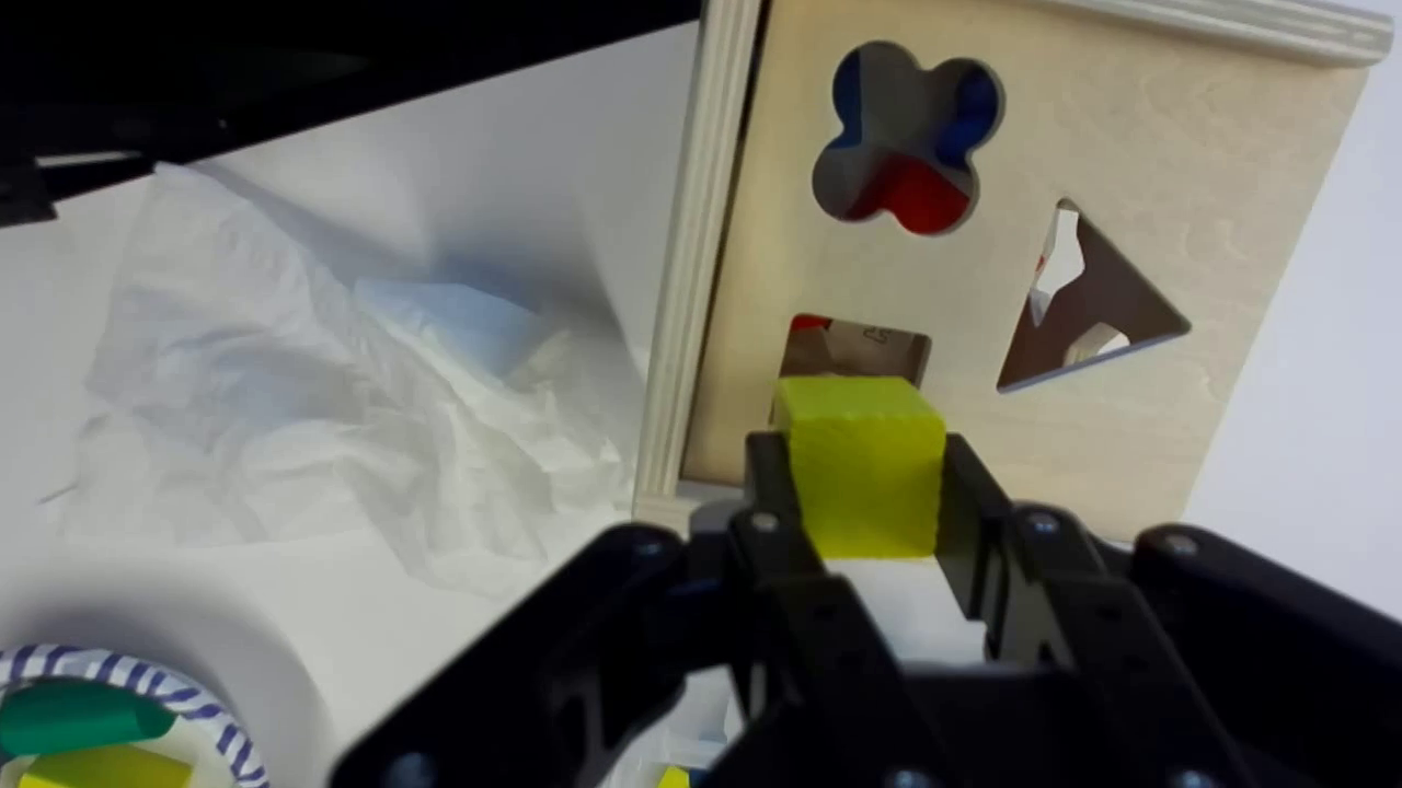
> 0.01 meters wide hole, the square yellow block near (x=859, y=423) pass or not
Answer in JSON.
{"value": false}
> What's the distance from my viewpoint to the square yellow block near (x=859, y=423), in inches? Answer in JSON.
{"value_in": 6.0}
